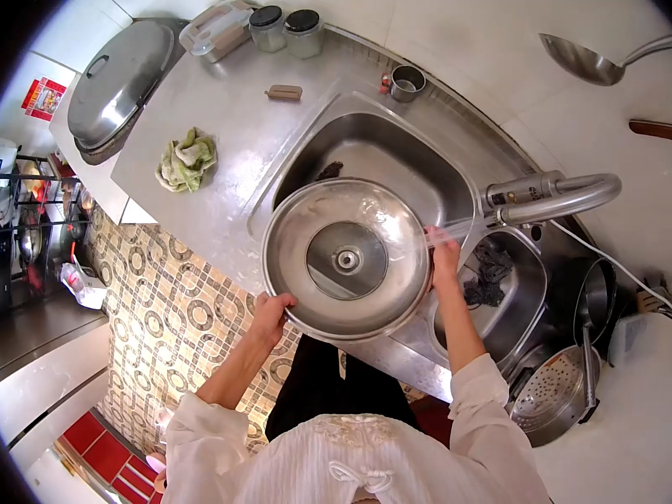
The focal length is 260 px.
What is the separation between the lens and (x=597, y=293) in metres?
0.438

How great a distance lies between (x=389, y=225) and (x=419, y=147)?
191 millimetres

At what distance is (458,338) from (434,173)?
1.228 feet

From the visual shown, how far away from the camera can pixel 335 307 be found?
47.4cm

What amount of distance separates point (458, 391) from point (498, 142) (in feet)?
1.692

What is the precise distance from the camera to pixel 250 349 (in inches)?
14.72

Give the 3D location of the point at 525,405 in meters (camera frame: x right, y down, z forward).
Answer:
(0.571, 0.464, 0.526)

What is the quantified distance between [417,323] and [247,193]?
0.454 metres

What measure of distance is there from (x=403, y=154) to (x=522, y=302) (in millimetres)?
542

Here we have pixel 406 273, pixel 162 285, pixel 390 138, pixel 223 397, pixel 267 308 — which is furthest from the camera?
pixel 162 285

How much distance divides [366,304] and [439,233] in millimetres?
199

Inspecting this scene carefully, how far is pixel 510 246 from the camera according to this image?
1.872ft

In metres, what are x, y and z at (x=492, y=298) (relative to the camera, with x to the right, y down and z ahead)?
(0.439, 0.127, 0.627)

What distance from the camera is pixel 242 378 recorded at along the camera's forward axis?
361mm

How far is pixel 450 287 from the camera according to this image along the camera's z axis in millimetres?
428

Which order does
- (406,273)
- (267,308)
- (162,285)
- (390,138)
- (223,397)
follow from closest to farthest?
(223,397) < (267,308) < (406,273) < (390,138) < (162,285)

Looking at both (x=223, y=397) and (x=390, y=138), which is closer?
(x=223, y=397)

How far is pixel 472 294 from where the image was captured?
2.129ft

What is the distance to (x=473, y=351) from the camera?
0.360 m

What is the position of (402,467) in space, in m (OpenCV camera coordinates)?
(0.066, 0.233, 0.201)

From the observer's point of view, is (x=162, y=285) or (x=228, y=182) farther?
(x=162, y=285)

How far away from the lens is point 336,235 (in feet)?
2.301

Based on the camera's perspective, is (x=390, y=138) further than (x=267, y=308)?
Yes
